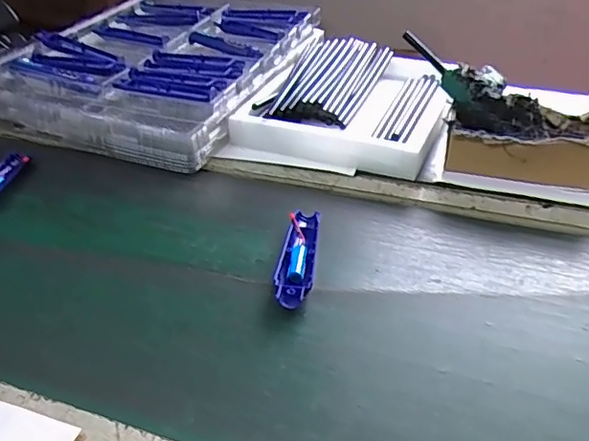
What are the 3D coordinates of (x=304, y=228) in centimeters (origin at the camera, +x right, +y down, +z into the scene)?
(1.1, 0.9, 65.0)

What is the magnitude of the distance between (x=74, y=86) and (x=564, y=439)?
0.820 metres

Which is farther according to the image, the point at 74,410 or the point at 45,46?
the point at 45,46

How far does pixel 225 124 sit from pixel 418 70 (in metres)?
0.409

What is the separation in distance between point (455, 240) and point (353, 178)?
17.2 centimetres

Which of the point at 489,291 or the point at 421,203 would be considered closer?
the point at 489,291

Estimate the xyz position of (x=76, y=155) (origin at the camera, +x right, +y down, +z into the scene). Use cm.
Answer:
(-34.2, -10.2, 83.3)

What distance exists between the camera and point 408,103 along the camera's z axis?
903 millimetres

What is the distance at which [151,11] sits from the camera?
123.8cm

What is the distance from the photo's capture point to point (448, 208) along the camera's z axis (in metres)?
0.712

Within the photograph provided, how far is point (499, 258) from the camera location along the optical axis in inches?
24.71

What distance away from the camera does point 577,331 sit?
20.91 inches

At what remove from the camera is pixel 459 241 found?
656 mm

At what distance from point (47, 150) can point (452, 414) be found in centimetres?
70.0

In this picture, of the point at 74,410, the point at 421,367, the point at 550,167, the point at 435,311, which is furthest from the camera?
the point at 550,167

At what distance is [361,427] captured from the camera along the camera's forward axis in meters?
0.447

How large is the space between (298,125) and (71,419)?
52.6cm

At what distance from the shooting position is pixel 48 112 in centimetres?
82.0

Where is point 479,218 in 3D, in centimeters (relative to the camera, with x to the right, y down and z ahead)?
(23.1, -0.3, 69.3)

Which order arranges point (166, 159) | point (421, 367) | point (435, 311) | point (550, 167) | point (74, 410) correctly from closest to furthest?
point (74, 410)
point (421, 367)
point (435, 311)
point (550, 167)
point (166, 159)

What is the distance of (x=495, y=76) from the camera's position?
88.5cm

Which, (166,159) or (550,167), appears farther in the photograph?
(166,159)

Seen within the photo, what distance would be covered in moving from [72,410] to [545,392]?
0.396 meters
